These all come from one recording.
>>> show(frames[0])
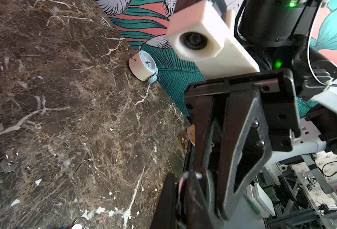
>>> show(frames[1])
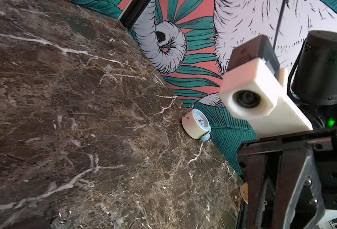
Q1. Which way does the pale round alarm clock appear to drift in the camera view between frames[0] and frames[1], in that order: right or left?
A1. Right.

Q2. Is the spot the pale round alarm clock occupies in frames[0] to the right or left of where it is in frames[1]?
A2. Left.

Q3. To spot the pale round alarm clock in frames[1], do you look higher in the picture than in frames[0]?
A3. No.

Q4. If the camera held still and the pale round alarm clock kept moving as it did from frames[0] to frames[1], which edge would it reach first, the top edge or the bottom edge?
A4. The bottom edge.

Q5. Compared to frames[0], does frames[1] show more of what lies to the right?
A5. No.

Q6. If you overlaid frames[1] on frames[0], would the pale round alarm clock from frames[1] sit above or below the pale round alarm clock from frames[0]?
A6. Below.

